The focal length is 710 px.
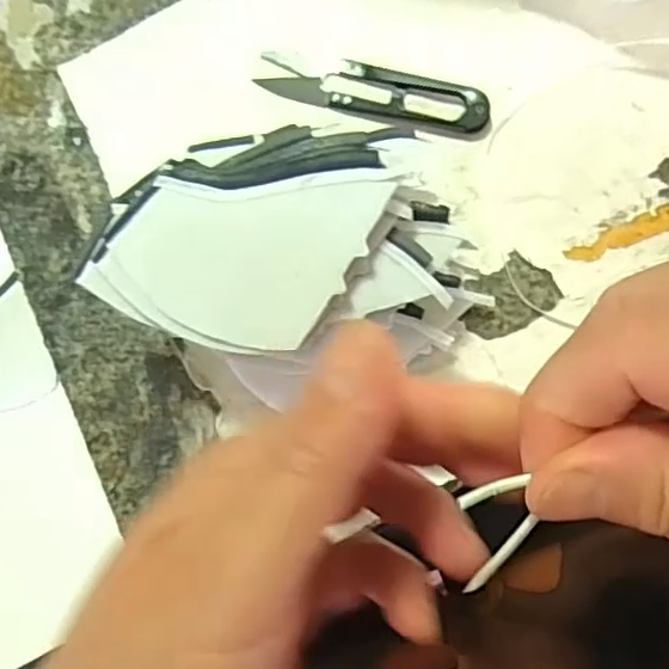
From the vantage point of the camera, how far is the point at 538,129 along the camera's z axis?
301 mm

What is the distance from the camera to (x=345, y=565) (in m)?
0.219

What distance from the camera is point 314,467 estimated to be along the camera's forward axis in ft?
0.454

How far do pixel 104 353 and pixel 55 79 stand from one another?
131 mm

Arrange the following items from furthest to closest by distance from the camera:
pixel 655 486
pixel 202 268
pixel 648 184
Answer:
1. pixel 648 184
2. pixel 202 268
3. pixel 655 486

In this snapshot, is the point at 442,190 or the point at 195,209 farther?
the point at 442,190

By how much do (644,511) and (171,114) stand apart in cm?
26.4

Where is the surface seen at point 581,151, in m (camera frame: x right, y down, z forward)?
(0.103, -0.077, 0.298)

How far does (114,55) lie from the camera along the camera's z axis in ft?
1.086

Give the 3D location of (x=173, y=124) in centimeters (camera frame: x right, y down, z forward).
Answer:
(-7.3, -9.5, 32.2)

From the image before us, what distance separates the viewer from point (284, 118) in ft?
1.028

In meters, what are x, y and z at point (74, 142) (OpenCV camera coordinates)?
(-0.120, -0.088, 0.328)

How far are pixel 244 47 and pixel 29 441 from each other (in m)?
0.259

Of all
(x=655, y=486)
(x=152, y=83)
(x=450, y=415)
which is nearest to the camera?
(x=655, y=486)

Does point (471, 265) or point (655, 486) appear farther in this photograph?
point (471, 265)

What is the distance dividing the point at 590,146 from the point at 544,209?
3.3 centimetres

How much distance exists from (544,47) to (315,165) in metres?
0.141

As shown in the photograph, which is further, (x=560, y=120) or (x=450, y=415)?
(x=560, y=120)

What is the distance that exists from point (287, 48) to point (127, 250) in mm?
142

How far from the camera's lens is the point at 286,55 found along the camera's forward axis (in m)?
0.320

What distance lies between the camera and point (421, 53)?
1.018 ft

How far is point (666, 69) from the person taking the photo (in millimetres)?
298

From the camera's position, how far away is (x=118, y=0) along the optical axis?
334 millimetres
